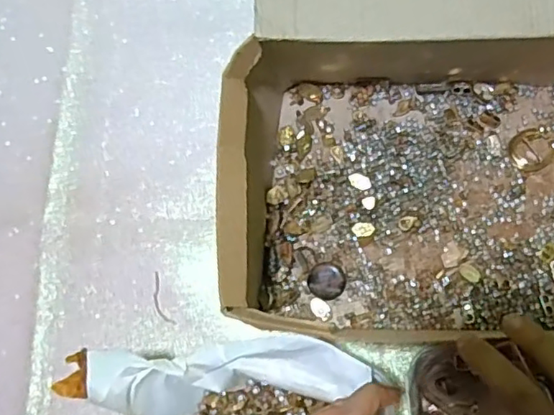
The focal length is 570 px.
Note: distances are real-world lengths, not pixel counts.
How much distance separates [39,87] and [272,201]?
231 mm

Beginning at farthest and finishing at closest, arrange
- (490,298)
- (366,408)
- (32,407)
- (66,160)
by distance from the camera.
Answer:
(66,160) > (32,407) > (490,298) > (366,408)

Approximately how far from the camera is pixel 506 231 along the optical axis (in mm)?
427

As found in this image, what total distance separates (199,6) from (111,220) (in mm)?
203

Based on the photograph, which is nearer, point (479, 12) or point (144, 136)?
point (479, 12)

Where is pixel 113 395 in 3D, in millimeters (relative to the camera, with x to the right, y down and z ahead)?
(-91, 108, 360)

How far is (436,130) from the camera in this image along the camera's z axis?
455 mm

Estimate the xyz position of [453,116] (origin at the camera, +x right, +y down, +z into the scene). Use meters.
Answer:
(0.147, -0.075, 0.456)

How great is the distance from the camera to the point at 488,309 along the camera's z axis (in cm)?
41.0

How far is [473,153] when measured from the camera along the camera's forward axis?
447 mm

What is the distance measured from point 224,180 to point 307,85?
148 millimetres

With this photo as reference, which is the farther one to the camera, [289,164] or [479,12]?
[289,164]

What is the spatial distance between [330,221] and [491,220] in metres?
0.128

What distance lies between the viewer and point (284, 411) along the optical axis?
39.1 cm

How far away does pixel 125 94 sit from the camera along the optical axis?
20.16 inches

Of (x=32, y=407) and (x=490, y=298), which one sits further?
(x=32, y=407)

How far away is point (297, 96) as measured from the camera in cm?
48.4

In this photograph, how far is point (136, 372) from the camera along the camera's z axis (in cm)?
36.7

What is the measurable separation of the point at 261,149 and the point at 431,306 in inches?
6.90

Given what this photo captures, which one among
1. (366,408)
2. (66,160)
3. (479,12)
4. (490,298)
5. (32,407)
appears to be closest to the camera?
(366,408)

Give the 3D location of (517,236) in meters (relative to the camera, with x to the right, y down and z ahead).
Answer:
(0.187, 0.023, 0.424)

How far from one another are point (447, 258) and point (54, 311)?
0.301 meters

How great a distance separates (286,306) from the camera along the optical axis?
17.27 inches
